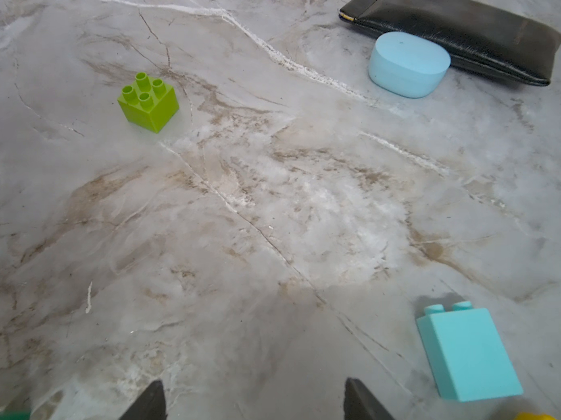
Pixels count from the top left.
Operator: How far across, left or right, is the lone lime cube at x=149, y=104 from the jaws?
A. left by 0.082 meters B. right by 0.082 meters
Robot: A. left by 0.082 meters
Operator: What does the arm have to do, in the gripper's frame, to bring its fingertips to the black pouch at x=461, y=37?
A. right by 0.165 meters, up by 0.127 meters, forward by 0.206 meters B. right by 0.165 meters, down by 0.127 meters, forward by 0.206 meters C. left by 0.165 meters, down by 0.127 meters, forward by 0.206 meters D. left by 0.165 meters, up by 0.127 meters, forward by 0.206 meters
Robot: A. right by 0.165 meters, up by 0.127 meters, forward by 0.206 meters
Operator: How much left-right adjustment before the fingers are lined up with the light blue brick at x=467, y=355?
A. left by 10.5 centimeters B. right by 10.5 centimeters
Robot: B. right by 10.5 centimeters
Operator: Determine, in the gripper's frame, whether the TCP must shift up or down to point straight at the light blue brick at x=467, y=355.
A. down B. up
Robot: A. down
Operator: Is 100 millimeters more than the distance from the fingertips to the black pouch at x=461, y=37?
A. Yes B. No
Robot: B. No
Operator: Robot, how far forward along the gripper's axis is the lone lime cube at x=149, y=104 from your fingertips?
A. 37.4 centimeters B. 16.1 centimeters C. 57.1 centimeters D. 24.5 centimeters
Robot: B. 16.1 centimeters
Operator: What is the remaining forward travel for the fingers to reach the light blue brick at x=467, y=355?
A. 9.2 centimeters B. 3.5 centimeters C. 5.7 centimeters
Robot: B. 3.5 centimeters
